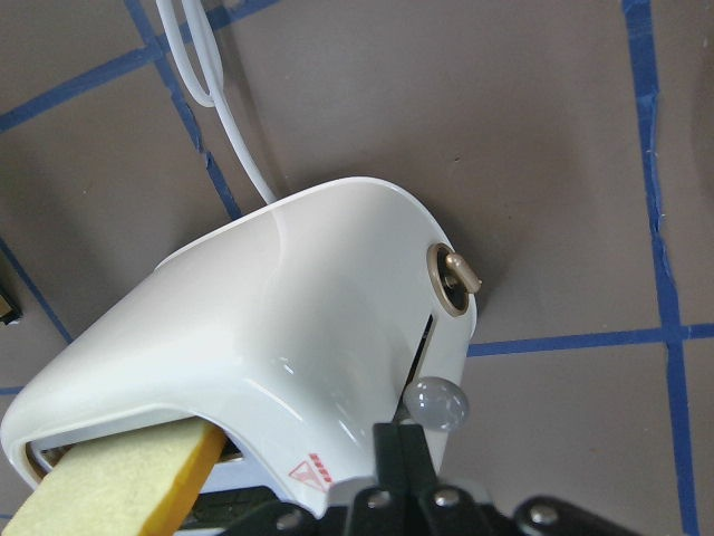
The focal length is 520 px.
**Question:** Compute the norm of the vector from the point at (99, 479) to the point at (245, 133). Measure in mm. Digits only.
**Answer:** 197

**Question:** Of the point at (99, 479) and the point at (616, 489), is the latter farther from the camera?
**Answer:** yes

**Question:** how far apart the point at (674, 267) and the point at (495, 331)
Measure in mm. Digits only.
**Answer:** 105

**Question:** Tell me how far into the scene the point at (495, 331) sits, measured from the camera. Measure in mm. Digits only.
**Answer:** 327

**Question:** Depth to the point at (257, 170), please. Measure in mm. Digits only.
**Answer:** 313

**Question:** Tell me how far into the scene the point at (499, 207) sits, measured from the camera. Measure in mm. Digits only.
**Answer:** 284

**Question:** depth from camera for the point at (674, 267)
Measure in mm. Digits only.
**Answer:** 272

